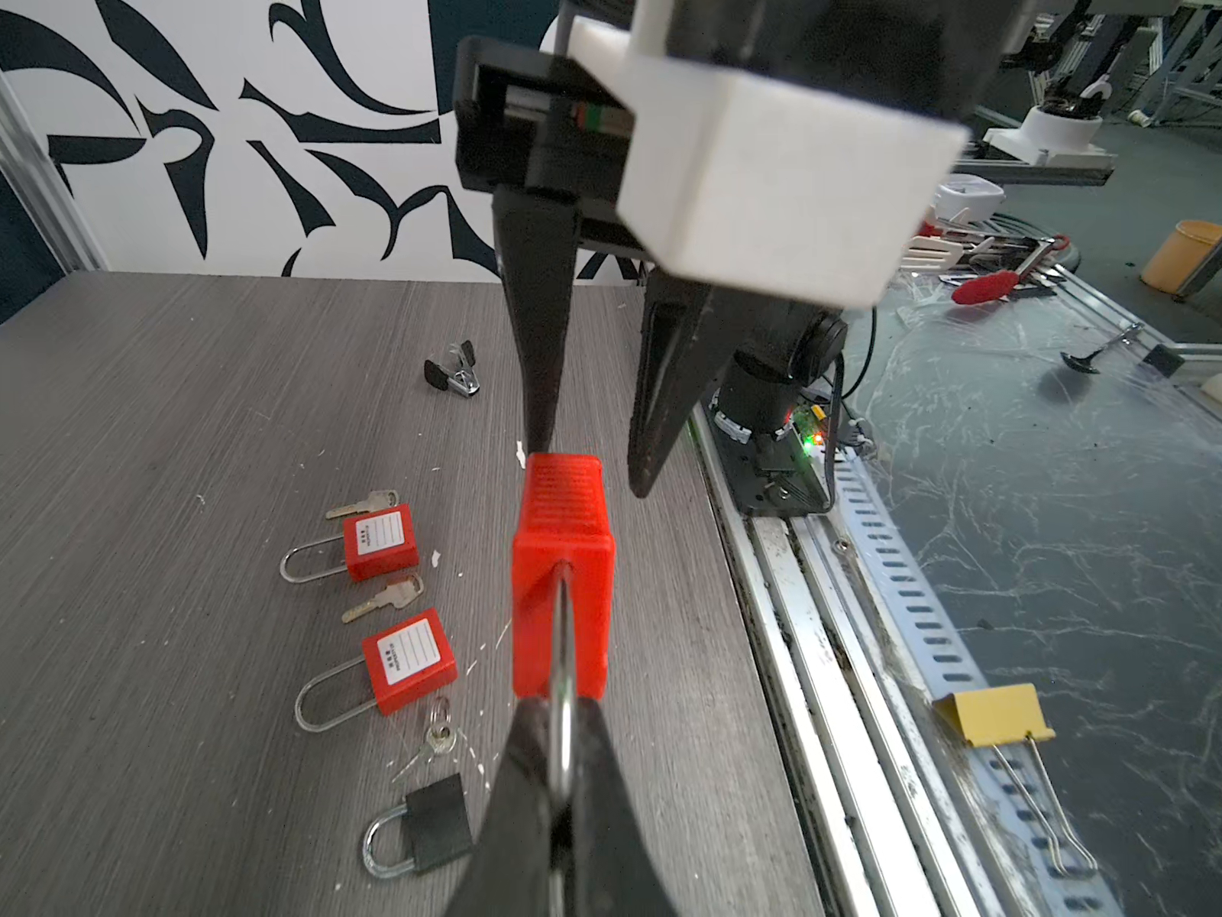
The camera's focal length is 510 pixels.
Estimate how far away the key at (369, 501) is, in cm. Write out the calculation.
Actual size ≈ 5.0 cm
Opposite edges: (330, 509), (397, 496)
Apparent size = sqrt((397 - 330)^2 + (509 - 496)^2) = 68 px
Distance from the camera = focal length * actual size / apparent size = 510 * 5.0 / 68 = 37.5 cm
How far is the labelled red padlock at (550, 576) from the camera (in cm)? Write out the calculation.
Actual size ≈ 2.0 cm
Opposite edges: (512, 574), (613, 580)
Apparent size = sqrt((613 - 512)^2 + (580 - 574)^2) = 101 px
Distance from the camera = focal length * actual size / apparent size = 510 * 2.0 / 101 = 10.1 cm
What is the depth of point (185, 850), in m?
0.247
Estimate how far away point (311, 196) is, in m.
0.634
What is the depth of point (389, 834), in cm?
25.4
